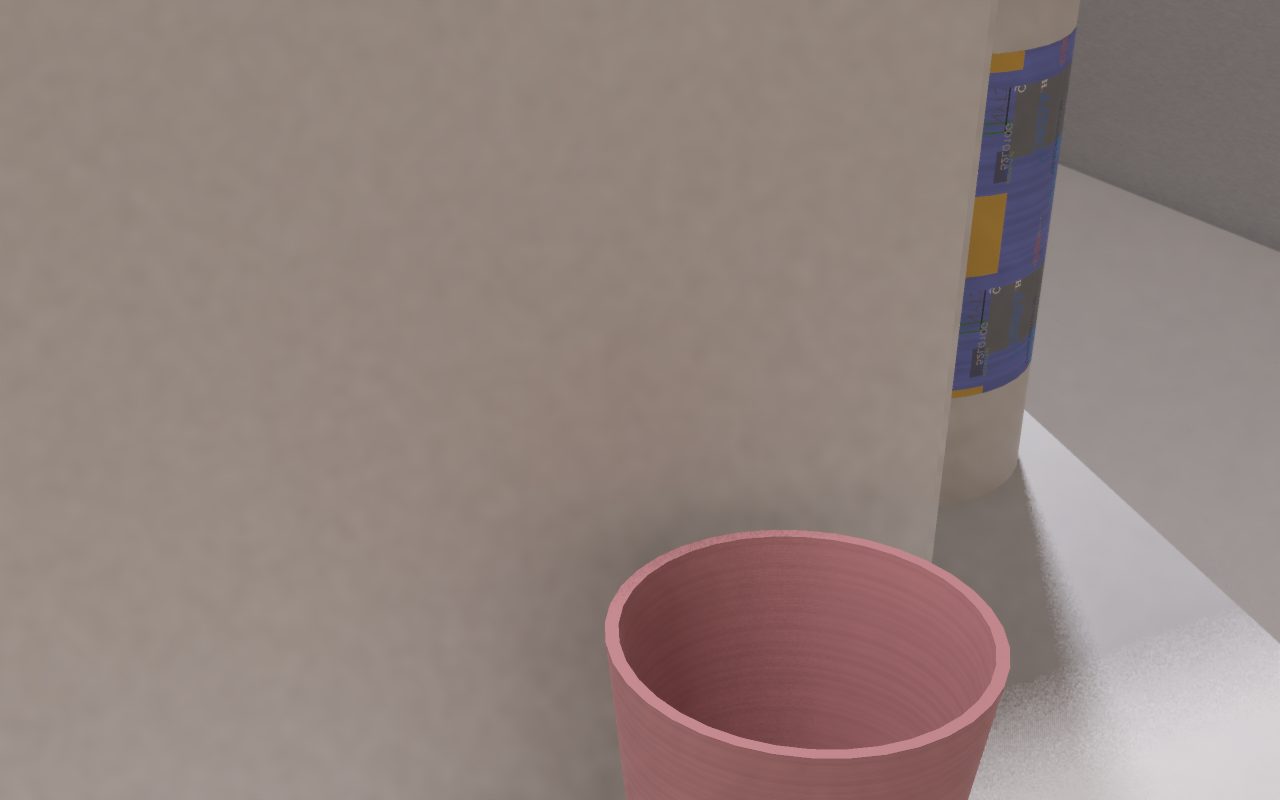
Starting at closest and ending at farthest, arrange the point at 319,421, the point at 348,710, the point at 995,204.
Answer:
the point at 319,421 → the point at 348,710 → the point at 995,204

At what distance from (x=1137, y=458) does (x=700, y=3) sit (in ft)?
7.531

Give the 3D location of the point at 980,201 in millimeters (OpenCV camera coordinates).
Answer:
(104, -61, 668)

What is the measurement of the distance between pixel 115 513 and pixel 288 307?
0.181ft

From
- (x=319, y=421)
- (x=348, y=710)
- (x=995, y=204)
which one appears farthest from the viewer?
(x=995, y=204)

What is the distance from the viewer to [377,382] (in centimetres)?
46.9

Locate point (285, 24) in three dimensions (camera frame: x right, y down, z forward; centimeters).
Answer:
(-6.8, -7.3, 42.3)

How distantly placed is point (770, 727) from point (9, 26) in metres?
0.248

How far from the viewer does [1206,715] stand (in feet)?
2.033

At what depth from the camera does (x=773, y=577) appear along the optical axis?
1.699ft

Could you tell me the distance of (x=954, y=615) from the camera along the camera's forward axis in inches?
19.63

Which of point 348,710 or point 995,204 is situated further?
point 995,204

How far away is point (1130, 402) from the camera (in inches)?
110.77

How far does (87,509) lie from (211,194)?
70 mm

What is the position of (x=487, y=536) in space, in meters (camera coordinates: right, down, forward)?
(-0.035, 0.031, 0.503)

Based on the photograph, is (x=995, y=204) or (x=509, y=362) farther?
(x=995, y=204)

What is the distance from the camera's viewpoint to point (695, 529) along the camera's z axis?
1.761ft

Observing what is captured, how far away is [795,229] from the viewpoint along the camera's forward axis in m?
0.512

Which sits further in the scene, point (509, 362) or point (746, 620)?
point (746, 620)

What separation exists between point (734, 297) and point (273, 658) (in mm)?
134

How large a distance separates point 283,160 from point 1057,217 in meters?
3.009

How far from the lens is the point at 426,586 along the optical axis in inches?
19.69

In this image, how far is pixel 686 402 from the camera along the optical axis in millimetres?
518
